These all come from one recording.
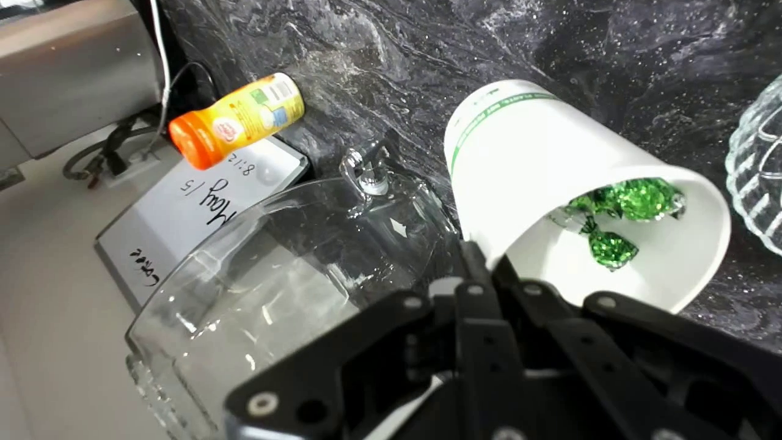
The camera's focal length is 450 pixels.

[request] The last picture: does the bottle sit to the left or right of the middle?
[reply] left
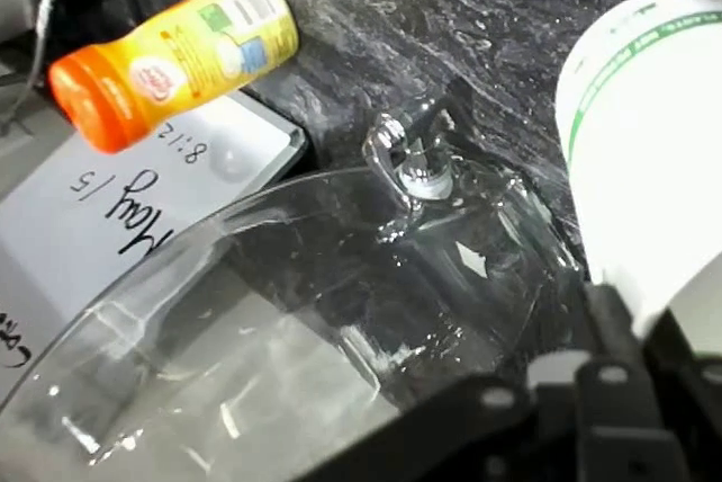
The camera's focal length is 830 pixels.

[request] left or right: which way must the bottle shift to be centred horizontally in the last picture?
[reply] right
